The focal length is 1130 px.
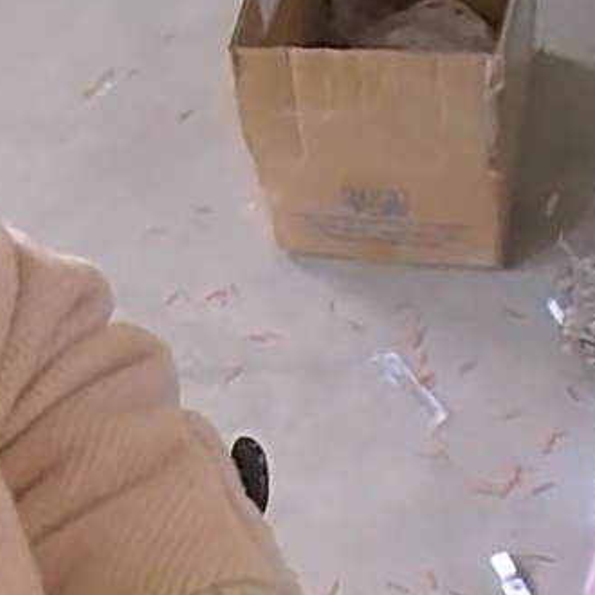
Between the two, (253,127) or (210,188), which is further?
(210,188)

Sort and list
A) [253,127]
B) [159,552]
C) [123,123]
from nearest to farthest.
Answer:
[159,552] < [253,127] < [123,123]

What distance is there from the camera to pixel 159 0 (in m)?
1.702

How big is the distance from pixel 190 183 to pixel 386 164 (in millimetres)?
357

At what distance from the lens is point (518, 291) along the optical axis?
1.277 metres

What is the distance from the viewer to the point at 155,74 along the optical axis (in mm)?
1621

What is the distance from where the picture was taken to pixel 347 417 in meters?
1.225

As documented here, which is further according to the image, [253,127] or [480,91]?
[253,127]

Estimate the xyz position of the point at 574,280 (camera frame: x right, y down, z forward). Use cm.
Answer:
(30.4, -2.0, 122.0)

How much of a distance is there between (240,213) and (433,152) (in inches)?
12.80

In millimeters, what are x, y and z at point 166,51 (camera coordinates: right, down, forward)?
(-178, -341, 1628)

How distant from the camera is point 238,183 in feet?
4.615

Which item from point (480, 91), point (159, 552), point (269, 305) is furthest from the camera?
point (269, 305)

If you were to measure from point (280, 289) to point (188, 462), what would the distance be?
98.0cm

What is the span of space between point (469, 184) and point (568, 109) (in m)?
0.523

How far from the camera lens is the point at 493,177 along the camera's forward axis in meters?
1.142

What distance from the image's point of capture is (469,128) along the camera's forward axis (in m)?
1.107

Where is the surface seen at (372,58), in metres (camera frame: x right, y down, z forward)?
(0.074, -0.230, 1.104)

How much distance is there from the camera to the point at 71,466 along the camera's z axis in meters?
0.331

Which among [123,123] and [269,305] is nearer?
[269,305]

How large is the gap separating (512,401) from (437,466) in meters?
0.112

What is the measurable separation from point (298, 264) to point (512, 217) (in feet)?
0.942

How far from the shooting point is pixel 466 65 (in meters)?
1.071
